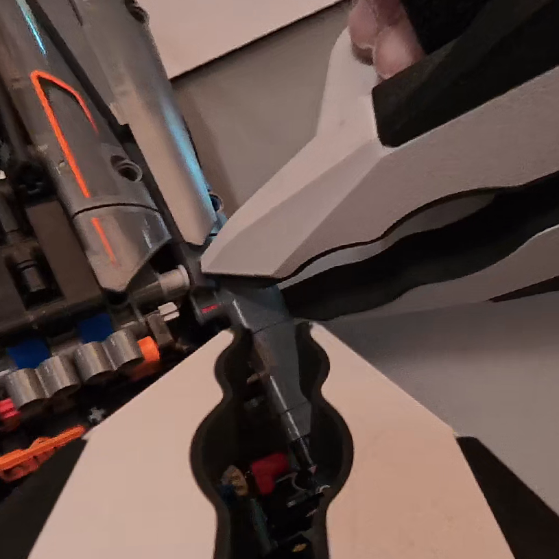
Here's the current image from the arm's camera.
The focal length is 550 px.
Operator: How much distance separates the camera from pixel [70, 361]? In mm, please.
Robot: 127 millimeters.
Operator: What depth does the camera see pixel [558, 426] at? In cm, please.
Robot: Depth: 22.1 centimeters.
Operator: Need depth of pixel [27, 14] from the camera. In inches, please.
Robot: Approximately 6.4 inches.
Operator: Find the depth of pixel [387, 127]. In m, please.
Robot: About 0.109 meters from the camera.
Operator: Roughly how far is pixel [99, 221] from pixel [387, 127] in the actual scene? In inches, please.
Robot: Just about 2.7 inches.
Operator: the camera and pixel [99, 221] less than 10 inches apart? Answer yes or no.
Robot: yes
